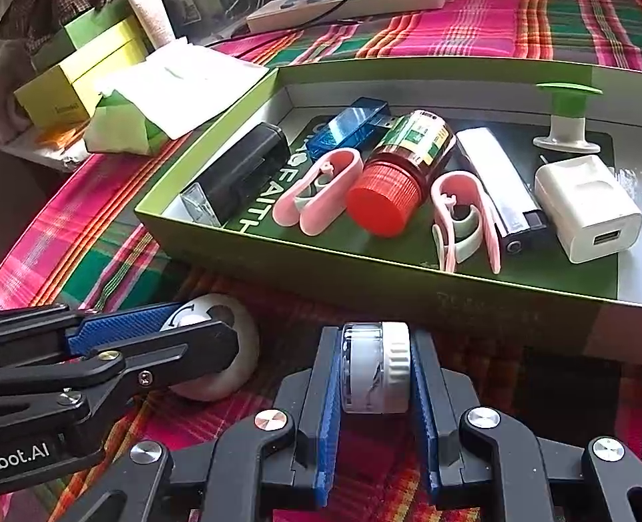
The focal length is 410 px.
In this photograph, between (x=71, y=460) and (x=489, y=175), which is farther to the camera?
(x=489, y=175)

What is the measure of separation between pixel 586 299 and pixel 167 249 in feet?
0.640

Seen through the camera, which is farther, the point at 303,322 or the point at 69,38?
the point at 69,38

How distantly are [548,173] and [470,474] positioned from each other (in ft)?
0.416

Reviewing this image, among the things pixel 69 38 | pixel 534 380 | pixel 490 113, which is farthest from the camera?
pixel 69 38

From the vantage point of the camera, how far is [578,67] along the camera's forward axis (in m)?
0.166

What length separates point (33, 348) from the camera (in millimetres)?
138

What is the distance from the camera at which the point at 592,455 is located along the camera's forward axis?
0.060 meters

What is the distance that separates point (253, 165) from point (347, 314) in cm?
9.9

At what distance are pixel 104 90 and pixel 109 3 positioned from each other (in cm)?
32.3

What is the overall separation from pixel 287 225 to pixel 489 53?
21.1cm

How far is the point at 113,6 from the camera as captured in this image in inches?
18.60

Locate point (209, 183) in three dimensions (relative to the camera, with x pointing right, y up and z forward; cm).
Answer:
(-5.8, 3.9, 20.4)

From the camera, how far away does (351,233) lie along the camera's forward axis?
18.7 cm

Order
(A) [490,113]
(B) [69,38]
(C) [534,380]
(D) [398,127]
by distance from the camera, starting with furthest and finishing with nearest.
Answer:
1. (B) [69,38]
2. (A) [490,113]
3. (D) [398,127]
4. (C) [534,380]

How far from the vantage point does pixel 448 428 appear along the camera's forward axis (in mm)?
75

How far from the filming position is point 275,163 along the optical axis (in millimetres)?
224

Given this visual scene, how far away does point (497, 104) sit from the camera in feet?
0.676

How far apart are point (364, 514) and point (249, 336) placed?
0.260 feet

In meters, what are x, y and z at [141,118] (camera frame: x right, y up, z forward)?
(-0.148, 0.111, 0.295)

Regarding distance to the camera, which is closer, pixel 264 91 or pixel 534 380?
pixel 534 380

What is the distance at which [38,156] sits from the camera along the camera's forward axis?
523 millimetres

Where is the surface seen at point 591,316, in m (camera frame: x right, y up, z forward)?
(0.076, -0.017, 0.098)
